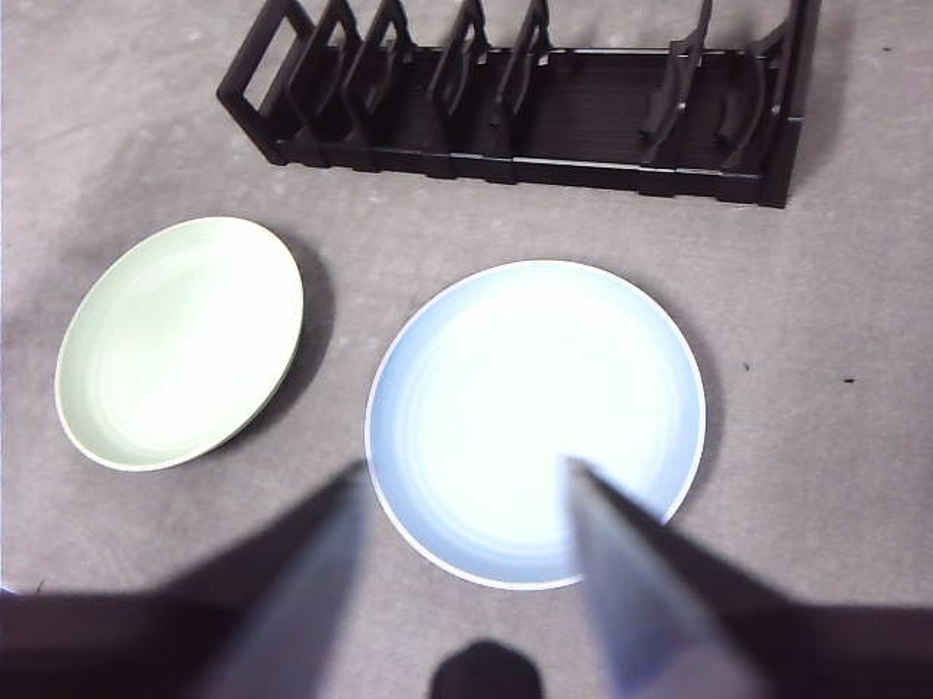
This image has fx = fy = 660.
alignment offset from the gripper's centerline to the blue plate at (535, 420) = Right 4 cm, down 12 cm.
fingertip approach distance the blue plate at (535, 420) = 25 cm.
